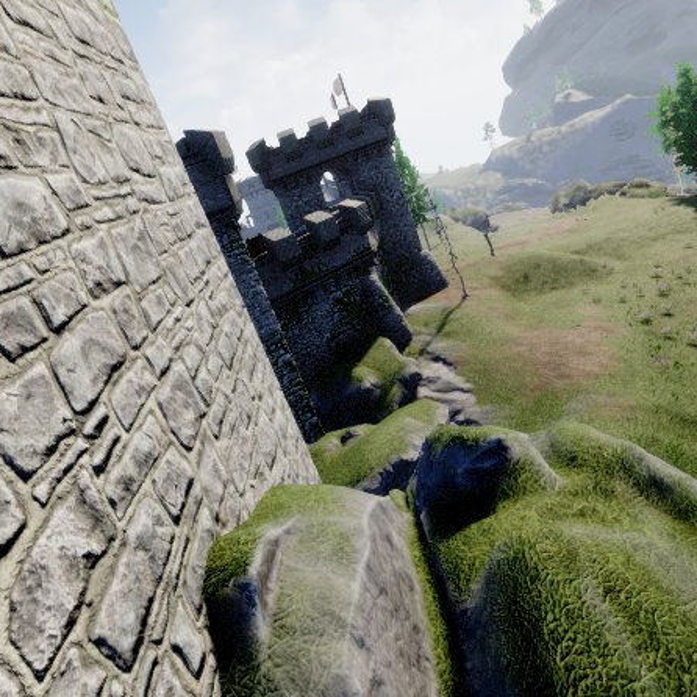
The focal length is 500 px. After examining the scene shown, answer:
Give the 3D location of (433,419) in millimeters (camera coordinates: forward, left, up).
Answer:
(24471, -4112, -3353)

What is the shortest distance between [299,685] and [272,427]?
3744mm

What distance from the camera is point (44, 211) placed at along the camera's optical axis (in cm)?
299

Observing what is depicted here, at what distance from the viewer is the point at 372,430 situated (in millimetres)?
23487

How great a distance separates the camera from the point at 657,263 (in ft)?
119

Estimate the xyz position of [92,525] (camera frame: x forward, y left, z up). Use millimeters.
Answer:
(2502, 1244, -855)

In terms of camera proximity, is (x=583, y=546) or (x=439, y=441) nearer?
(x=583, y=546)

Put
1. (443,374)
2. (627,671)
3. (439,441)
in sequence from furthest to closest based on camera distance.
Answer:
1. (443,374)
2. (439,441)
3. (627,671)

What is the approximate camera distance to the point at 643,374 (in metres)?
23.2

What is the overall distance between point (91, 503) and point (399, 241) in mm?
40454

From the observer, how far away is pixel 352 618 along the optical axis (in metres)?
3.67

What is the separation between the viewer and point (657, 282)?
32.5 metres

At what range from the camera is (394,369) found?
29.2 metres

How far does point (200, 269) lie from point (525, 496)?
4.51 m

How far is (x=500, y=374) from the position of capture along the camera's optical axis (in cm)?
2736

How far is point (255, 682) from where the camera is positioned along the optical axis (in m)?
3.20

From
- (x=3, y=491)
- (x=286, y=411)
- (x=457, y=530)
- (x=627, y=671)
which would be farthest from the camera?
(x=286, y=411)

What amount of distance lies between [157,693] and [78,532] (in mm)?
910

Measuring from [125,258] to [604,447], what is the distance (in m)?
5.66

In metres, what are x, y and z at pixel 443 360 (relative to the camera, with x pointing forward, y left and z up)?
(30.52, -5.74, -0.62)

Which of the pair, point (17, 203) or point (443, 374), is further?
point (443, 374)

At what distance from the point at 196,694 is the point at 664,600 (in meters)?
3.42

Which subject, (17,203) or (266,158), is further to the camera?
(266,158)
